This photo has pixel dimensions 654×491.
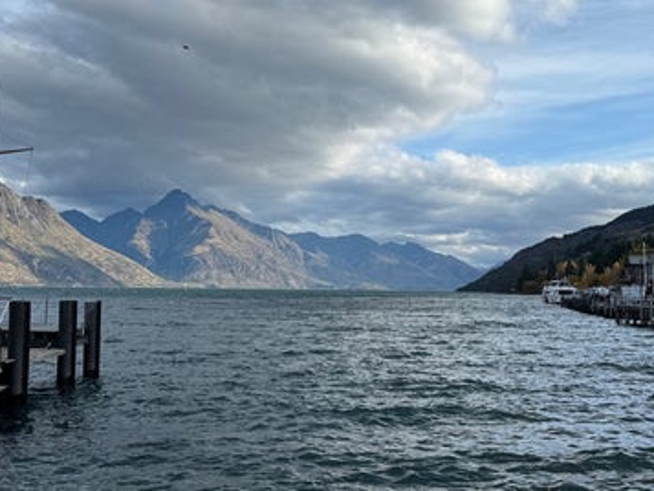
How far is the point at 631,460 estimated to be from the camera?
85.9 ft

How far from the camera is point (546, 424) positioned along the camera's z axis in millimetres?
32563

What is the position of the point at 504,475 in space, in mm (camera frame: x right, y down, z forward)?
(5073, 6609, 23913)

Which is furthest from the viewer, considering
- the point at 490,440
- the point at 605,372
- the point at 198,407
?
the point at 605,372

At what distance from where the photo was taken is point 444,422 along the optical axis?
32.7m

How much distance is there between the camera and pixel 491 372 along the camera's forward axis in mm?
50635

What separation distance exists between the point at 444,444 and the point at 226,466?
8.04 metres

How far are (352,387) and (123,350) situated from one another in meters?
25.9

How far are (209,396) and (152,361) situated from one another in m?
16.9

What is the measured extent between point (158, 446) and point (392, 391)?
55.5 ft

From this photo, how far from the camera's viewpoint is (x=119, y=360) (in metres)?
54.7

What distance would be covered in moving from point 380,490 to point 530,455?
22.8ft

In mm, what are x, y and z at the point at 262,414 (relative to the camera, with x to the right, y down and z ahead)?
(-2658, 6979, 33488)

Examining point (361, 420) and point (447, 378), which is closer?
point (361, 420)

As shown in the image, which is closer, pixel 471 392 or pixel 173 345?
pixel 471 392

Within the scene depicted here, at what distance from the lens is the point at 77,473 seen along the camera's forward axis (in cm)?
2300

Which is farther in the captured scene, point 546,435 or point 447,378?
point 447,378

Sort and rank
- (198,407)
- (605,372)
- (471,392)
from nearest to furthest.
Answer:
(198,407) < (471,392) < (605,372)

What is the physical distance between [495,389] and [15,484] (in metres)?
27.3

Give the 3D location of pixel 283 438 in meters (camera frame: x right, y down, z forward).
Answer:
(-1.56, 6.79, 28.64)

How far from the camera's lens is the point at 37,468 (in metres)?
23.5

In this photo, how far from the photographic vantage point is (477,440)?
29065 millimetres

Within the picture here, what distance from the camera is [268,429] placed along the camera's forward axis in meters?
30.3
